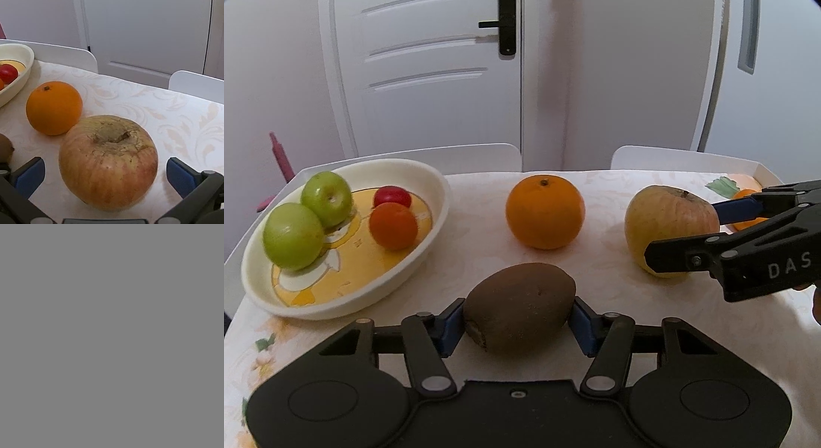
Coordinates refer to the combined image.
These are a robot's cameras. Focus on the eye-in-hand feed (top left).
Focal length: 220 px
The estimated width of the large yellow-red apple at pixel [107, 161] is 5.9 cm.
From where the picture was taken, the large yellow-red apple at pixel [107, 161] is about 11.2 cm away.
